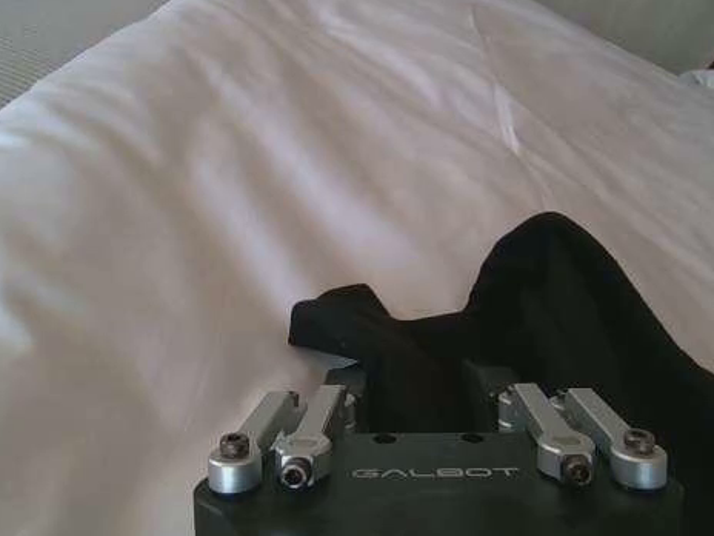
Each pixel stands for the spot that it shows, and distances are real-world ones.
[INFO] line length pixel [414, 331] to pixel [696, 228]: 35.6 cm
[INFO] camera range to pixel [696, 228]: 47.8 cm
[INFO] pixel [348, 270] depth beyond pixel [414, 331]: 3.6 cm
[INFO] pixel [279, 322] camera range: 23.0 cm
